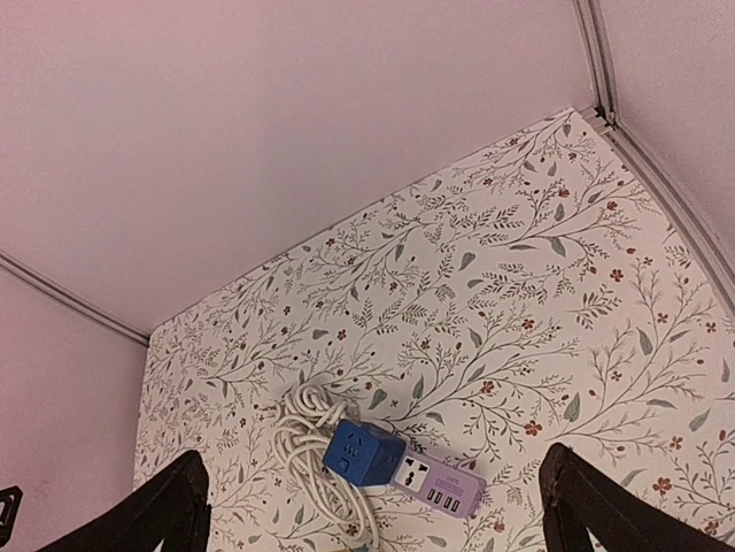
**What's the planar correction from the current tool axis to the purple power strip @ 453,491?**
right: 8.9 cm and down: 27.7 cm

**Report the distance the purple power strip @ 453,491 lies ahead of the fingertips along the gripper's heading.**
17.5 cm

